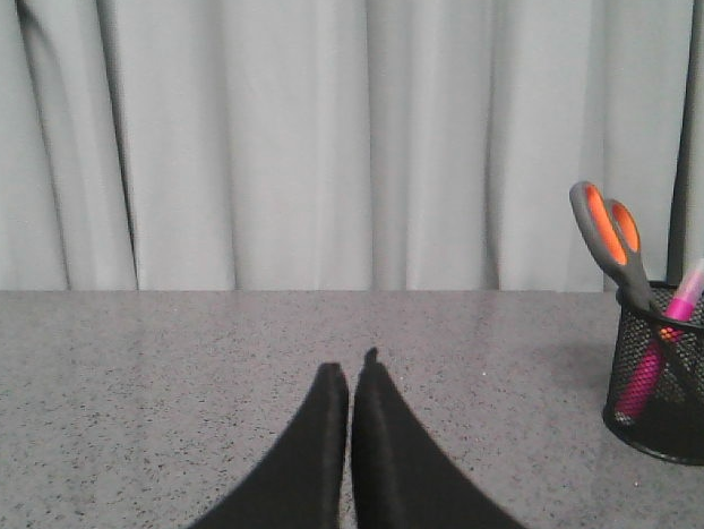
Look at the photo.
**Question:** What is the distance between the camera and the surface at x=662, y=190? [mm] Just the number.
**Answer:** 692

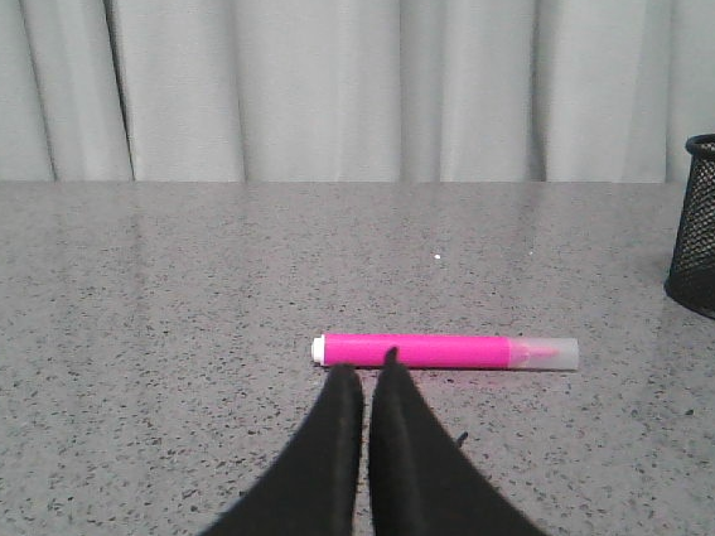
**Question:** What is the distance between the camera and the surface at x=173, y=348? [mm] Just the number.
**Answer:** 329

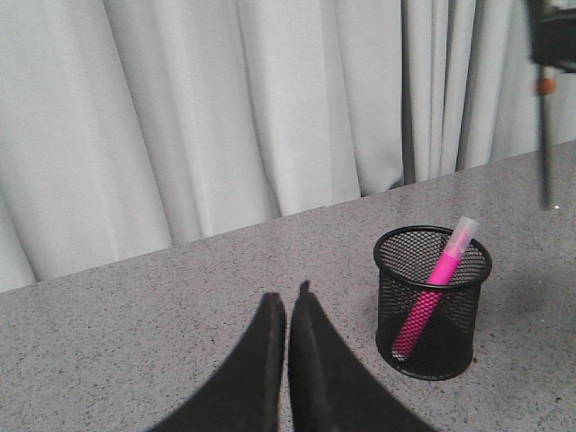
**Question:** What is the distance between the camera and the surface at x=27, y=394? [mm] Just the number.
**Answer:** 374

